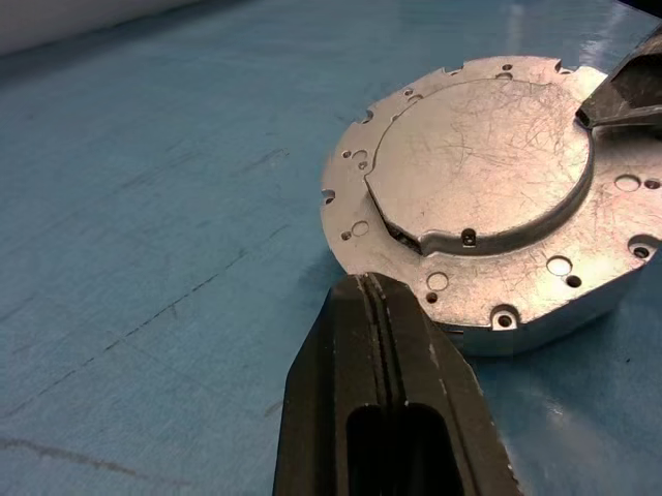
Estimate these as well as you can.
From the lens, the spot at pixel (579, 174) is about 10.2 cm away.
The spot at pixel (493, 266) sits 10.1 cm from the camera.
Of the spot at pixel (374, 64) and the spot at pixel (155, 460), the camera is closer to the spot at pixel (155, 460).
